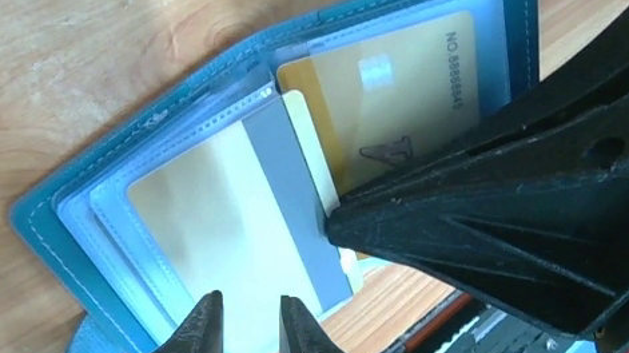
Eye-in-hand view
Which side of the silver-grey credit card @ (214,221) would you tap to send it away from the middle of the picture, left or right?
Right.
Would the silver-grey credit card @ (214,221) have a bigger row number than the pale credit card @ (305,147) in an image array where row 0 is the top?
Yes.
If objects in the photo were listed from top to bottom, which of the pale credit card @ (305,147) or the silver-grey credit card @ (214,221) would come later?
The silver-grey credit card.
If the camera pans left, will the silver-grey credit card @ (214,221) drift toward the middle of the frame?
Yes.
